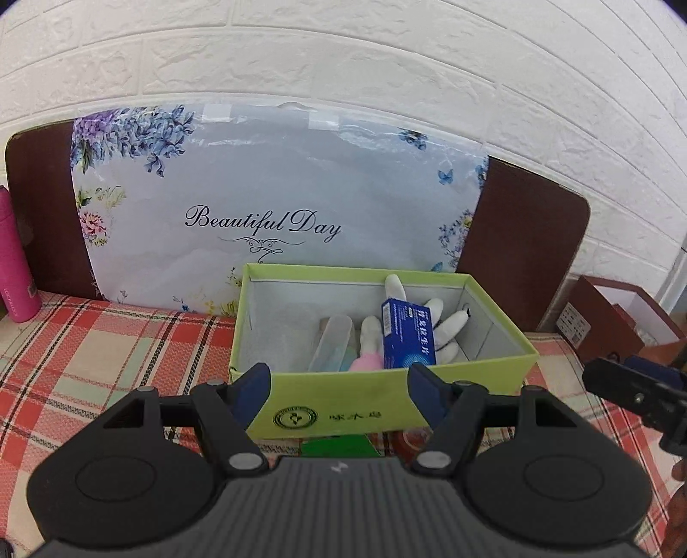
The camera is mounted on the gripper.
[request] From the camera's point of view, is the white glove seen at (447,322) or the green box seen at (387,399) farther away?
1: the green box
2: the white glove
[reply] 2
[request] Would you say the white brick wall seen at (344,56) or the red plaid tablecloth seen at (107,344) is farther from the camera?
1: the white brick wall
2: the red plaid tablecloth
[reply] 2
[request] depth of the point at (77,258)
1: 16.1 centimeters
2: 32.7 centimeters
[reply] 2
